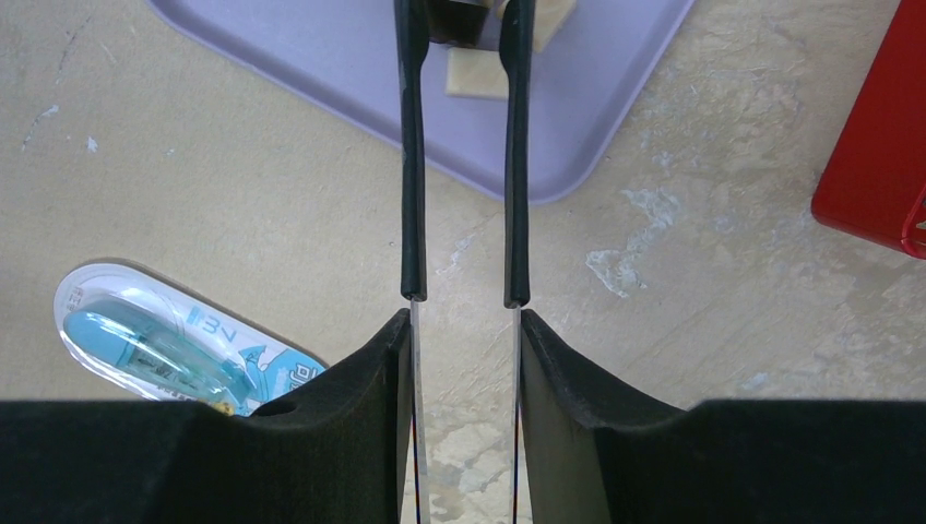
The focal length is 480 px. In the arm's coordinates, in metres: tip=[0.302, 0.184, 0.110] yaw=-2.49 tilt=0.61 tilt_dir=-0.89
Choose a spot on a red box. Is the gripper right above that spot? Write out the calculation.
Red box: pixel (869, 195)
Spot straight below the gripper: (472, 243)
Offset right in the image ≈ 0.174 m
Offset up in the image ≈ 0.029 m
Image right, in the arm's axes = (cos(yaw), sin(yaw)) = (cos(-2.49), sin(-2.49)) = (-0.795, -0.606)
Image up, in the arm's axes = (-sin(yaw), cos(yaw)) = (0.606, -0.795)
Move = offset right × image right + offset up × image up = 0.174 × (-0.795, -0.606) + 0.029 × (0.606, -0.795) = (-0.121, -0.128) m
Goal = tip + move = (0.302, 0.184) + (-0.121, -0.128) = (0.181, 0.056) m
Distance to move = √((-0.121)² + (-0.128)²) = 0.176 m
Lined up (within 0.02 m)? 0.176 ≥ 0.02, so no
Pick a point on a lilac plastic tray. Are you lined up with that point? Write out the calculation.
Lilac plastic tray: pixel (317, 44)
Spot straight below the gripper: (472, 243)
Offset right in the image ≈ -0.070 m
Offset up in the image ≈ 0.093 m
Image right, in the arm's axes = (cos(yaw), sin(yaw)) = (cos(-2.49), sin(-2.49)) = (-0.795, -0.606)
Image up, in the arm's axes = (-sin(yaw), cos(yaw)) = (0.606, -0.795)
Move = offset right × image right + offset up × image up = -0.070 × (-0.795, -0.606) + 0.093 × (0.606, -0.795) = (0.112, -0.032) m
Goal = tip + move = (0.302, 0.184) + (0.112, -0.032) = (0.414, 0.152) m
Distance to move = √(0.112² + (-0.032)²) = 0.116 m
Lined up (within 0.02 m)? 0.116 ≥ 0.02, so no
